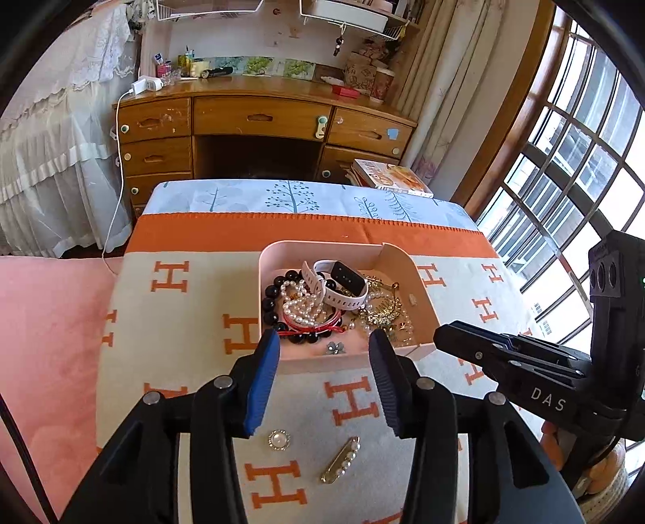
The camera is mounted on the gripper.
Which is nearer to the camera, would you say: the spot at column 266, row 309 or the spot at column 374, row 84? The spot at column 266, row 309.
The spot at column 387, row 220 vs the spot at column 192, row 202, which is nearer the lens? The spot at column 192, row 202.
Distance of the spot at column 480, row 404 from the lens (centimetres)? 6.5 centimetres.
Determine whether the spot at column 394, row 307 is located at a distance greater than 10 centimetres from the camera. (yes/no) Yes.
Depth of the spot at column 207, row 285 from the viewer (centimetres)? 25.4 centimetres.
